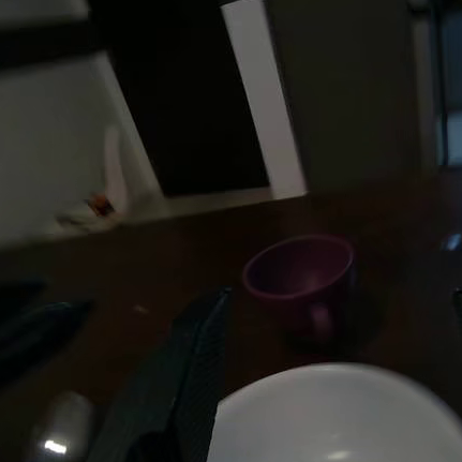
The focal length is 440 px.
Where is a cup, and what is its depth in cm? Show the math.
Pixel: (299, 278)
Edge pixels: (243, 269), (349, 295)
Apparent span = sqrt((349 - 243)^2 + (295 - 269)^2) = 109 px
Physical span: about 8.8 cm
Depth = focal length * physical span / apparent span = 440 * 8.8 / 109 = 35.5 cm
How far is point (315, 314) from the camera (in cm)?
32.4
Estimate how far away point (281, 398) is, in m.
0.281
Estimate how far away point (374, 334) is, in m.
0.352
